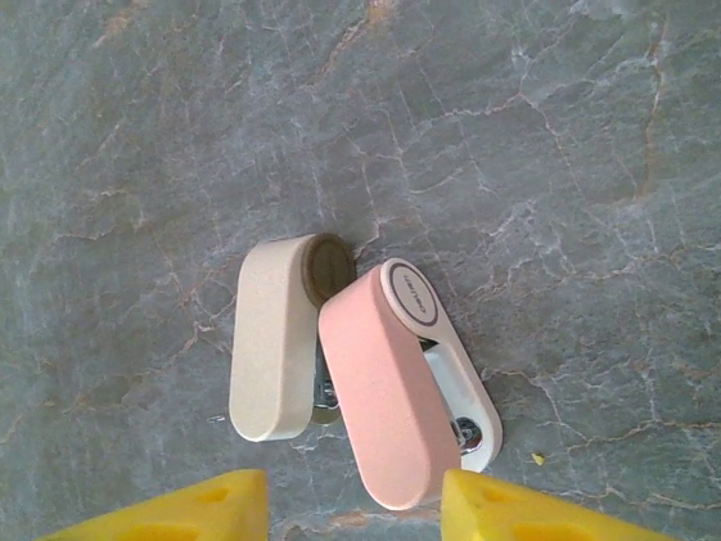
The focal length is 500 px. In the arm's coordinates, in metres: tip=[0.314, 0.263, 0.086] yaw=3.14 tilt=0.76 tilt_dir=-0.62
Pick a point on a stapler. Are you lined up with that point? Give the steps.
Stapler: pixel (420, 418)
Where the gripper would land if it went straight down: (441, 446)
Gap right in the image ≈ -0.004 m
Gap up in the image ≈ 0.007 m
Image right, in the arm's axes = (cos(yaw), sin(yaw)) = (cos(3.14), sin(3.14)) = (-1.000, 0.002)
Image up, in the arm's axes = (-sin(yaw), cos(yaw)) = (-0.002, -1.000)
Move = gap right × image right + gap up × image up = -0.004 × (-1.000, 0.002) + 0.007 × (-0.002, -1.000) = (0.004, -0.007) m
Target = tip + move = (0.314, 0.263) + (0.004, -0.007) = (0.318, 0.256) m
Distance to move = √(0.004² + (-0.007)²) = 0.008 m
Lined up (within 0.02 m)? 0.008 < 0.02, so yes
